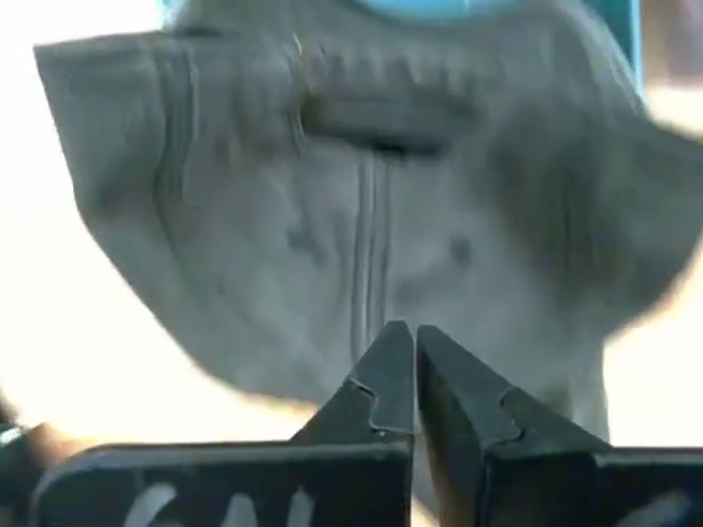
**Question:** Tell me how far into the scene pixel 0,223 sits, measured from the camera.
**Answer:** 302 millimetres

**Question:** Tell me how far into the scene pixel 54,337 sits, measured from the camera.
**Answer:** 321 millimetres

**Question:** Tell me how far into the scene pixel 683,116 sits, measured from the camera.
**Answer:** 270 millimetres

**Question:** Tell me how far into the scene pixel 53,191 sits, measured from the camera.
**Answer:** 296 millimetres

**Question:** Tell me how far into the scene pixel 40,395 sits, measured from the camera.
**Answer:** 332 millimetres

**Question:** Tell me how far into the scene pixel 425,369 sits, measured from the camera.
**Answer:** 86 millimetres

